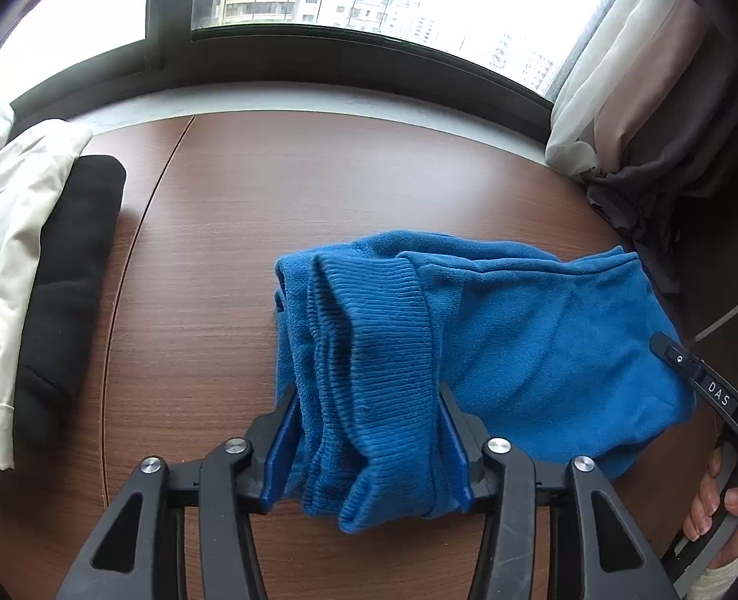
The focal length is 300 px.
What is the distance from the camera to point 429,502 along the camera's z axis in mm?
90

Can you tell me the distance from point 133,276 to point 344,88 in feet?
1.288

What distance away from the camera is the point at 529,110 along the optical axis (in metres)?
0.437

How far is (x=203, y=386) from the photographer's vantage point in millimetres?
141

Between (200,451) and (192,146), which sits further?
(192,146)

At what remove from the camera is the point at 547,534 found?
135 millimetres

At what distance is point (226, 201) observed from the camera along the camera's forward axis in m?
0.209

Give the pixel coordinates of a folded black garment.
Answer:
[71, 284]

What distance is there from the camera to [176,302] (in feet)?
0.522

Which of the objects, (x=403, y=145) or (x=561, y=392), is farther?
(x=403, y=145)

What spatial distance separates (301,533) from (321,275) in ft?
0.420

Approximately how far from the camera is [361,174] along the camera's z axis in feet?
0.856

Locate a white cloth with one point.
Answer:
(12, 226)

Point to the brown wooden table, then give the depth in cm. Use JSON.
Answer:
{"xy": [321, 177], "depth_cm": 24.7}

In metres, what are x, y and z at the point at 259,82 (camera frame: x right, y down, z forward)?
(-0.161, -0.328, 0.340)

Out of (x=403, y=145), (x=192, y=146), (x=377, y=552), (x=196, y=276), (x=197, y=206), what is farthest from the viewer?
(x=403, y=145)

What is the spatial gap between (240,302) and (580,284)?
225 mm

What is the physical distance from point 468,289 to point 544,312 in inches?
2.35

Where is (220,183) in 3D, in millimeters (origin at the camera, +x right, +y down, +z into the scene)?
(-124, -99, 216)

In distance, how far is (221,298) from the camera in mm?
169
